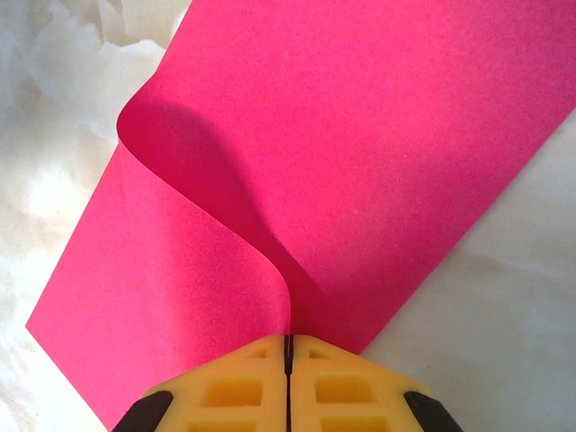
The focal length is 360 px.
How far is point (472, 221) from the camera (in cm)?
7.7
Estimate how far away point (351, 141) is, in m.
0.085
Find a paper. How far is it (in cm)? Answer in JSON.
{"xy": [312, 150], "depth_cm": 8.9}
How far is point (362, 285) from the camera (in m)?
0.087
